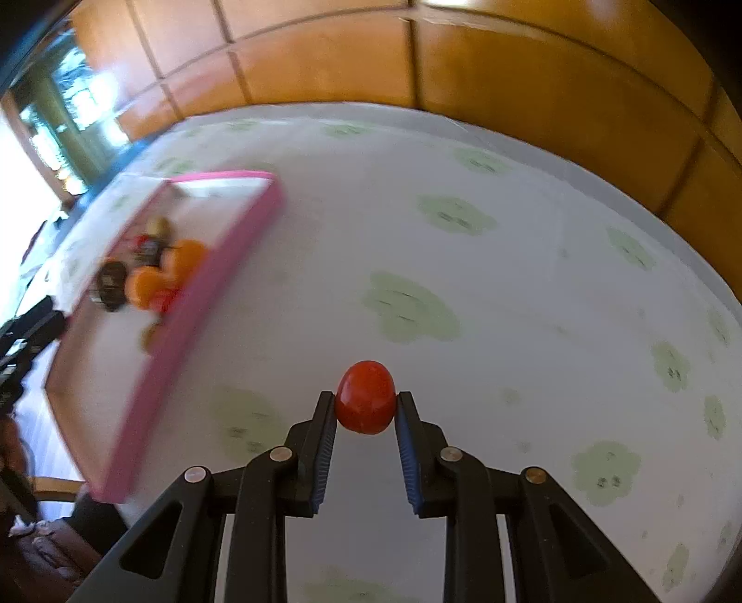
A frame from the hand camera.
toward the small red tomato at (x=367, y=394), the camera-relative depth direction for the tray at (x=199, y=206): closer
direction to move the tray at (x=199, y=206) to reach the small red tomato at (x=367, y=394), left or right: right
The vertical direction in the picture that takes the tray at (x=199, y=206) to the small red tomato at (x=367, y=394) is down.
